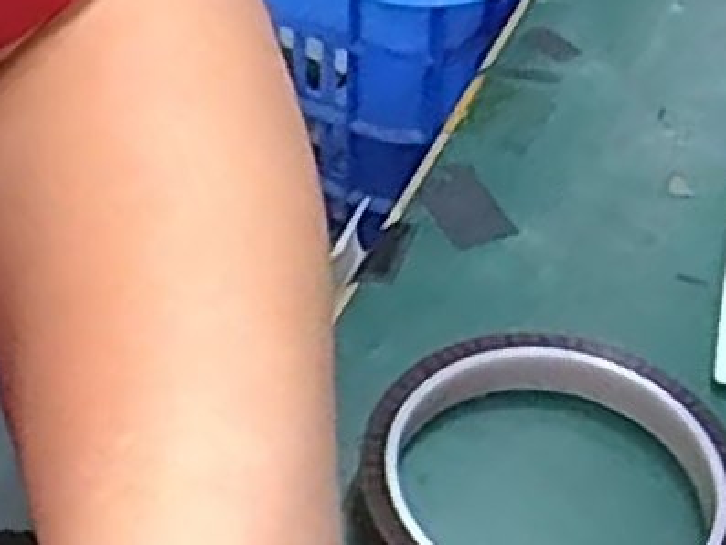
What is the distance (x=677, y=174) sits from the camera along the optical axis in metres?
0.413

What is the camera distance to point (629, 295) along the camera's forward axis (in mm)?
370

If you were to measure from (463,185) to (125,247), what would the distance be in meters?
0.168

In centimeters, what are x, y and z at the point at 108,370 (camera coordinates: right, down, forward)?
(-4.7, 1.8, 24.1)

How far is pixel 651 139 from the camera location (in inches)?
16.82

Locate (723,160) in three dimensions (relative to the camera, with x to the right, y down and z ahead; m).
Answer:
(0.121, -0.038, 0.424)

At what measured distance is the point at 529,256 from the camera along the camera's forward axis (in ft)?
1.247

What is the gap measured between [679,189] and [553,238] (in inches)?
2.11

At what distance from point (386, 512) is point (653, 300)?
0.394 ft

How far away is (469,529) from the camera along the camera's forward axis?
0.315 meters

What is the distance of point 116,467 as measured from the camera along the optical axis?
0.740 ft

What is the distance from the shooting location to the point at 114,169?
0.889ft

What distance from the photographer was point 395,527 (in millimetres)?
290

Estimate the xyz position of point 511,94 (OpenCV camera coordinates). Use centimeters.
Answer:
(5.2, -6.1, 44.2)

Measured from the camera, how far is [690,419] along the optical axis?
0.320m

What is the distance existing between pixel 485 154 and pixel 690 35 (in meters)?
0.117
